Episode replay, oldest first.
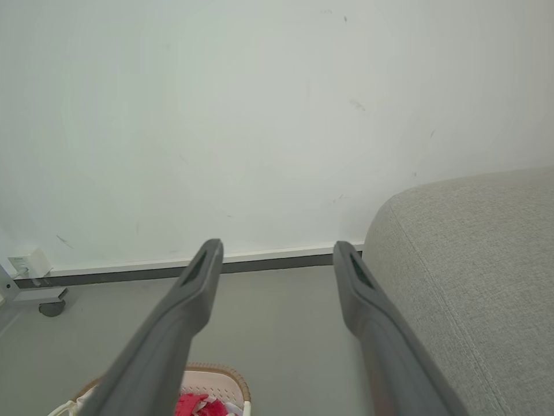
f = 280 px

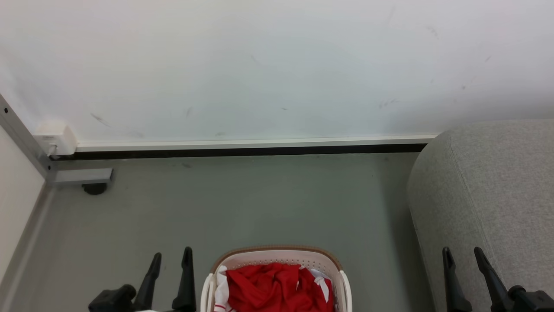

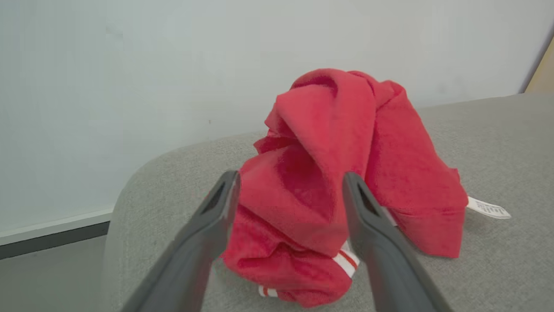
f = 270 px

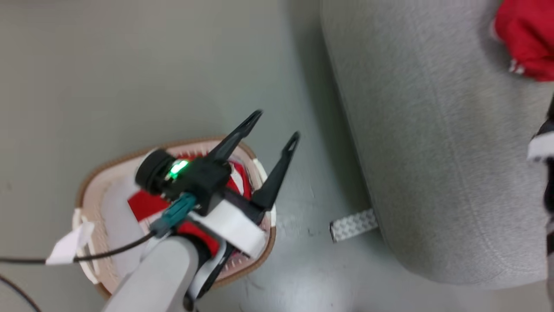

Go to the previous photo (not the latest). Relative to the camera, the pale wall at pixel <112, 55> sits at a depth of 0.45 m.
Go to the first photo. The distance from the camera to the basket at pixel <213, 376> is 0.43 m.
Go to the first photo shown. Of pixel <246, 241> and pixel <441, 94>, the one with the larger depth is pixel <246, 241>.
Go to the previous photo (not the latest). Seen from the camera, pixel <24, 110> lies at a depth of 0.44 m.
